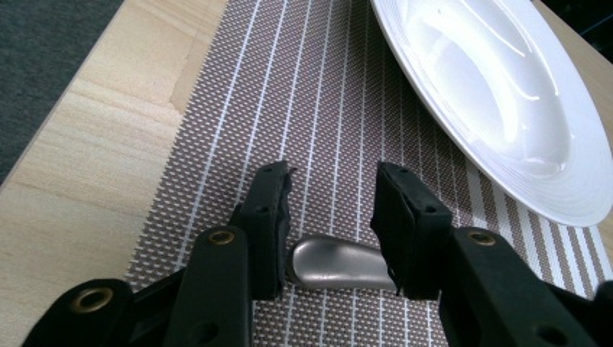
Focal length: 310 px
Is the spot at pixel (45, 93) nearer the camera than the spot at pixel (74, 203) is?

Nope.

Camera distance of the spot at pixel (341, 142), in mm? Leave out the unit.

147

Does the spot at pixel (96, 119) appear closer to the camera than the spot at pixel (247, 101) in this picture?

Yep.

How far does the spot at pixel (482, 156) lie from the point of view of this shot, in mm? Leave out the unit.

135

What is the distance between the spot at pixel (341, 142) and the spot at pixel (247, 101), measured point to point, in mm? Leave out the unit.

47

